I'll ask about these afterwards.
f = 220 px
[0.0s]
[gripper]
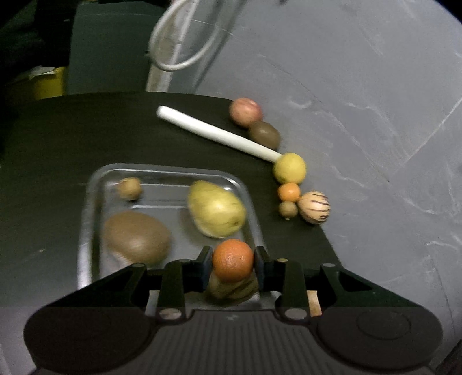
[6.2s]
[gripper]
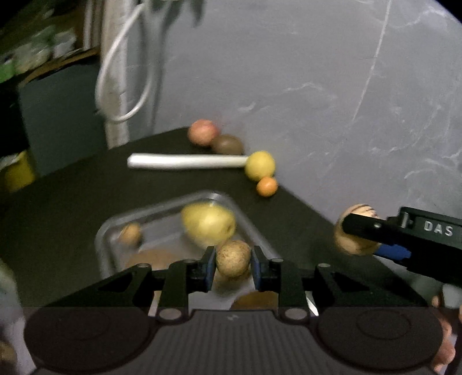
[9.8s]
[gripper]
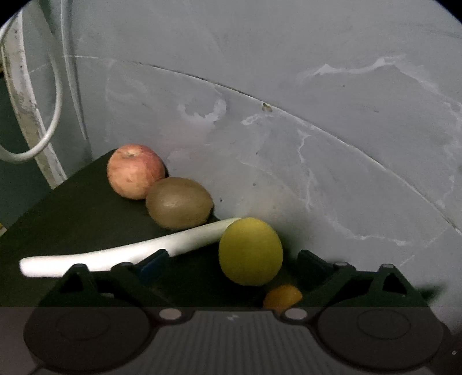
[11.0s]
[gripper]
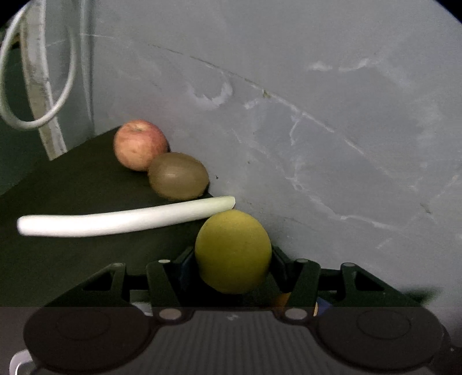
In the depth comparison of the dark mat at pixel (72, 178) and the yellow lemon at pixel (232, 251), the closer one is the yellow lemon.
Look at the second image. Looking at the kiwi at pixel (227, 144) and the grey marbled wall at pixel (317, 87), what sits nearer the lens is the grey marbled wall.
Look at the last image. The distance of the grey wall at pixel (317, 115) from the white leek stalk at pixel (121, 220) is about 19 cm.
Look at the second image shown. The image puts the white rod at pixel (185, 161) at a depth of 38 cm.
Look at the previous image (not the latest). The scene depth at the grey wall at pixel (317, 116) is 11 cm.
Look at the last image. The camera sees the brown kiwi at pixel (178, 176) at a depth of 21 cm.
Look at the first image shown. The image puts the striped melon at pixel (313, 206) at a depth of 31 cm.
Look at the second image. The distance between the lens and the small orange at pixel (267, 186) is 35 cm.
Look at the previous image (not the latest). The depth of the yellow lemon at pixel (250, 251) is 16 cm.
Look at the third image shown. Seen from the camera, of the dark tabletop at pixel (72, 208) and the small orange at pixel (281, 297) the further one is the dark tabletop.
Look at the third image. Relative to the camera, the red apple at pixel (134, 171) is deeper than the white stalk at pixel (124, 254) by 3 cm.
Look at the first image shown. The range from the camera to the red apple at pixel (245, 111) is 39 cm.
